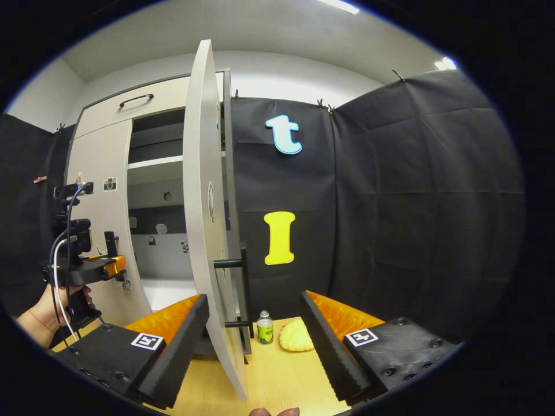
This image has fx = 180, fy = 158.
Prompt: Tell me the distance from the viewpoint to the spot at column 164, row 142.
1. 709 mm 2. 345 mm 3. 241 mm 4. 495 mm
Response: 4

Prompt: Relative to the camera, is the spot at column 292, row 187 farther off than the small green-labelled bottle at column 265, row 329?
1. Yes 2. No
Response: 1

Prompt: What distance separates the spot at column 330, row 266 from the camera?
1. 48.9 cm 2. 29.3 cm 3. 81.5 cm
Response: 3

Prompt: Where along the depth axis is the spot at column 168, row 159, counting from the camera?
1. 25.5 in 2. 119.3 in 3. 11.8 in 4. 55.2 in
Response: 3

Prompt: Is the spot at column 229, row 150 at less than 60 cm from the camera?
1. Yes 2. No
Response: 1

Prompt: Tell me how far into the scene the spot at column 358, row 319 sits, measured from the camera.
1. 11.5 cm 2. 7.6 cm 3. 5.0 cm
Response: 2

